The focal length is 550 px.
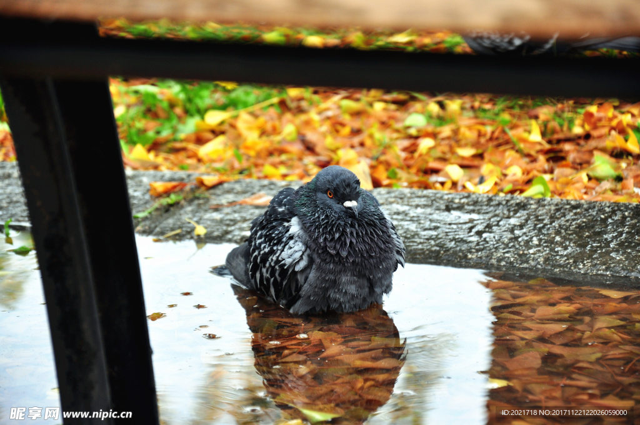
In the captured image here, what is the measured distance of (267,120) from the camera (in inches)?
258

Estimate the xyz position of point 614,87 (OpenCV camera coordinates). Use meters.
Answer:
(0.40, -0.17, 0.75)

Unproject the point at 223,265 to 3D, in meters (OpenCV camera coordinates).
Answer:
(-0.63, 0.35, 3.56)

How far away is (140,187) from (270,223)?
1.76 metres

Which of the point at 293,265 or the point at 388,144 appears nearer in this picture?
the point at 293,265

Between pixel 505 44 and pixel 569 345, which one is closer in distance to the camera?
pixel 569 345

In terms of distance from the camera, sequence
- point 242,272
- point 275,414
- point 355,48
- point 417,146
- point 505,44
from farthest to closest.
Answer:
point 417,146 > point 505,44 > point 242,272 > point 275,414 > point 355,48

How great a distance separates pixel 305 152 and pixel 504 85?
5114mm

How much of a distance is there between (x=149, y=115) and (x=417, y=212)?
435 centimetres

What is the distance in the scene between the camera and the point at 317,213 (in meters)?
3.16

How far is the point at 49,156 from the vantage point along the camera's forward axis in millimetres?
1328

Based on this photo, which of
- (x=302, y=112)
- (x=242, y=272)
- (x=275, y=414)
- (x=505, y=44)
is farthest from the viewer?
(x=302, y=112)

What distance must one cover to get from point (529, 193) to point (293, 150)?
2535 mm

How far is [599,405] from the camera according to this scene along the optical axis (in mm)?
2111

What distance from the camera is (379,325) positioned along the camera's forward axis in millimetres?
2953

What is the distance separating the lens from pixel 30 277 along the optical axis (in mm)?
3420

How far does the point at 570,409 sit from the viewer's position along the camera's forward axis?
2.09 metres

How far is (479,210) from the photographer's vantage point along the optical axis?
3889 mm

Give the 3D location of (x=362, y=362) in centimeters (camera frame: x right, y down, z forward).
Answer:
(20, 71, 260)

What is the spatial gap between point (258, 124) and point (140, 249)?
2.94 m

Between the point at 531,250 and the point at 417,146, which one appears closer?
the point at 531,250

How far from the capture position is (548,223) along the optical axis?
3613 mm

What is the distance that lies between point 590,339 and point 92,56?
253cm
